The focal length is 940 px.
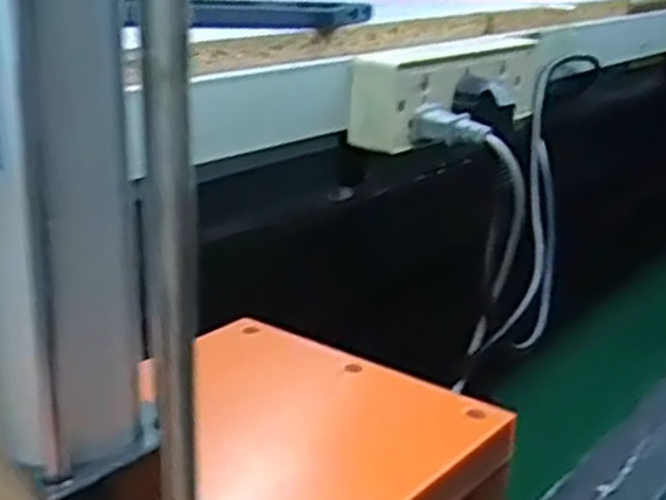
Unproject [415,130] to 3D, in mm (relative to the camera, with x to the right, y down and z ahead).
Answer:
(45, -66, 515)

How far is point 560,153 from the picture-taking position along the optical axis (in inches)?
87.43

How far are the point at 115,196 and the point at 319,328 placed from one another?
0.553 m

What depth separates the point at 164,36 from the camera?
0.179 metres

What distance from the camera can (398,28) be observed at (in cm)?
54.6

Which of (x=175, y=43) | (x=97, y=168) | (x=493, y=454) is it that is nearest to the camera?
(x=175, y=43)

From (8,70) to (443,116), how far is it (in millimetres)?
350

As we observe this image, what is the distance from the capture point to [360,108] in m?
0.508

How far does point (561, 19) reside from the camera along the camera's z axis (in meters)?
0.687

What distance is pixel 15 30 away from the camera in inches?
7.21

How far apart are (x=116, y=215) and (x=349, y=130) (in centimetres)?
31.6

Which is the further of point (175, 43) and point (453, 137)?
point (453, 137)

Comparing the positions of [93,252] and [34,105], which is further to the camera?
[93,252]

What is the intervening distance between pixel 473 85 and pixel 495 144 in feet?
0.205

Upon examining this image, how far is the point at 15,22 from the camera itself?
0.183 m

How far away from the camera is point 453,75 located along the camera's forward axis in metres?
0.537

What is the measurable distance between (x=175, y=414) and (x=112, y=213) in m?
0.047

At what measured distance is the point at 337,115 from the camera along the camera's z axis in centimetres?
51.5

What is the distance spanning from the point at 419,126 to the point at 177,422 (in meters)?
0.336

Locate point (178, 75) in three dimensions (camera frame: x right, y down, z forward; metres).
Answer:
(-0.030, -0.034, 0.181)

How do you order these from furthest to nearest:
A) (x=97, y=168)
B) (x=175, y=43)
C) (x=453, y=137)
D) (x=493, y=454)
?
(x=453, y=137), (x=493, y=454), (x=97, y=168), (x=175, y=43)

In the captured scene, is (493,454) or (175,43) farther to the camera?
(493,454)

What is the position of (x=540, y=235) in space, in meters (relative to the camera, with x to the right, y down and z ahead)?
(0.137, -0.010, 0.619)
